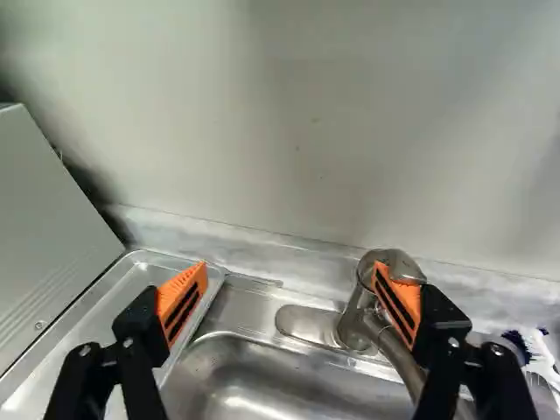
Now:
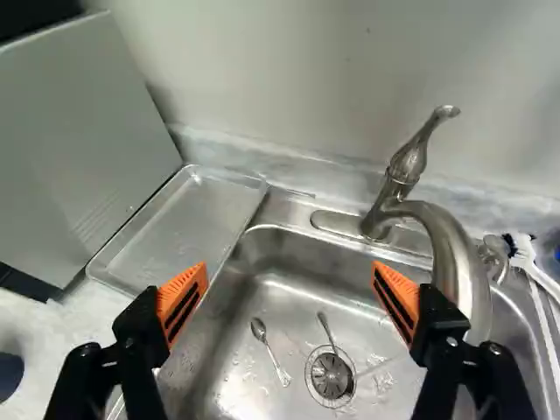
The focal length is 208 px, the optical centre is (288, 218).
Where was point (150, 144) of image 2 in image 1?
[75, 238]
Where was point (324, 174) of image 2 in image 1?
[290, 260]
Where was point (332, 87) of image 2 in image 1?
[286, 173]
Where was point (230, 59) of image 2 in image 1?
[170, 145]
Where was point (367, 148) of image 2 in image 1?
[335, 232]
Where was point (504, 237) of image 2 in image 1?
[512, 335]
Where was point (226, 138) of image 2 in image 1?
[175, 221]
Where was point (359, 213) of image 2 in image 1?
[335, 307]
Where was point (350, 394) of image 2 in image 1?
out of view
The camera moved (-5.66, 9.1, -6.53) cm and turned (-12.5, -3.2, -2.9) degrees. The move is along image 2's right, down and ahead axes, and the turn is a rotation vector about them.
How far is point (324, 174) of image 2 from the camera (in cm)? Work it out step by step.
In image 1: (290, 260)
Lens distortion: small
Corrected for the turn = (290, 260) rotated by (12.5, 3.2, 2.9) degrees = (301, 214)
Shift in y = 214 - 174 = 40 px
Pixels from centre = 214 - 218 = -4 px
Depth = (focal length * move down - pixels from centre * move ahead) / shift = (208 * 9.1 - (-4) * (-6.53)) / 40 = (1892.8 - 26.12) / 40 = 1866.68 / 40 = 46.7 cm
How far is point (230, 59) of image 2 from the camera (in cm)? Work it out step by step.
In image 1: (170, 145)
Lens distortion: small
Corrected for the turn = (170, 145) rotated by (12.5, 3.2, 2.9) degrees = (178, 86)
Shift in x = 178 - 230 = -52 px
Pixels from centre = 178 - 288 = -110 px
Depth = (focal length * move right - pixels from centre * move ahead) / shift = (208 * (-5.66) - (-110) * (-6.53)) / (-52) = (-1177.28 - 718.3) / (-52) = -1895.58 / (-52) = 36.5 cm
